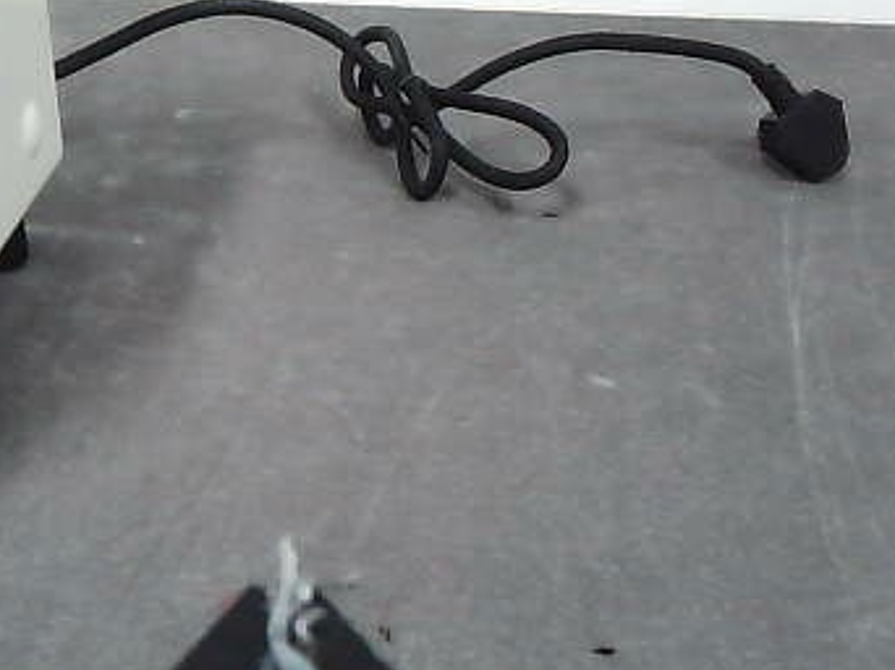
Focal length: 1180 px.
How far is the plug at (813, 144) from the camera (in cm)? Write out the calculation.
True size ≈ 3.5 cm
Edge pixels: (790, 105), (831, 175)
Size in pixels = √((831 − 790)² + (175 − 105)²) = 81 px
Depth = focal length × true size / size in pixels = 1180 × 3.5 / 81 = 51.0 cm
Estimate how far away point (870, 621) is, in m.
0.298
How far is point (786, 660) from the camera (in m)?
0.286
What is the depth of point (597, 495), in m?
0.338
